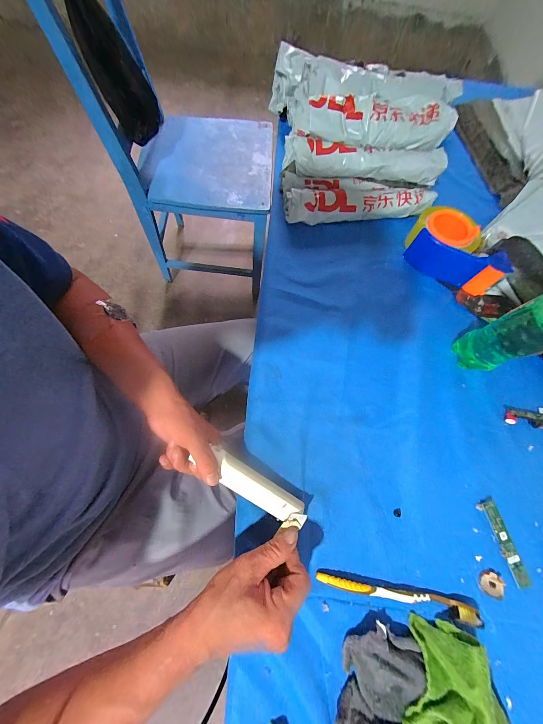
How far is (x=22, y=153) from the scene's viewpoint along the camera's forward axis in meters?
1.239

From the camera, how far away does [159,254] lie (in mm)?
962

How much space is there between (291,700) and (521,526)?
338 mm

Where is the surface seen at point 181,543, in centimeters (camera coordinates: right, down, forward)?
(-13.3, 26.8, 36.7)

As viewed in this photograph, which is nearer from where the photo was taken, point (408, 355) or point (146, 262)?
point (408, 355)

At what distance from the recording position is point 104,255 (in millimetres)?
1197

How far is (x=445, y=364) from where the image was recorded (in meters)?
0.385

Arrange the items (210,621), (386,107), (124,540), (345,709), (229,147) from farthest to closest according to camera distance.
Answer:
(229,147), (386,107), (124,540), (345,709), (210,621)

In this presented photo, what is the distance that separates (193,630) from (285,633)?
0.266ft

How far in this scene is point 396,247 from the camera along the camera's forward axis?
0.453 m

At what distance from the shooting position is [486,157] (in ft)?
1.777

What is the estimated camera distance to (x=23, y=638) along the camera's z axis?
2.300ft

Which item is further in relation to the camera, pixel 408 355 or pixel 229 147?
pixel 229 147

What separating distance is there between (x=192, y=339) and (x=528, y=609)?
608 mm

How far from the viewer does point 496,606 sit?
0.953 ft

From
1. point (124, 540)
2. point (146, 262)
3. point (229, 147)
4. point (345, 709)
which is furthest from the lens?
point (146, 262)

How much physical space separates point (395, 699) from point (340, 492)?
19.4 cm

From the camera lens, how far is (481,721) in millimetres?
230

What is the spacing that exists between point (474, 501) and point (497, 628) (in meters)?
0.128

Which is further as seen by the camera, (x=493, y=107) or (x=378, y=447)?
(x=493, y=107)

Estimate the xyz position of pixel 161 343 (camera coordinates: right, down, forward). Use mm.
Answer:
(-214, -36, 485)

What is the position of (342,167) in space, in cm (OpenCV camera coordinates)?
(12.4, -33.9, 43.3)

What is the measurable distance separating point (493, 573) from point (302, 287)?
454 mm
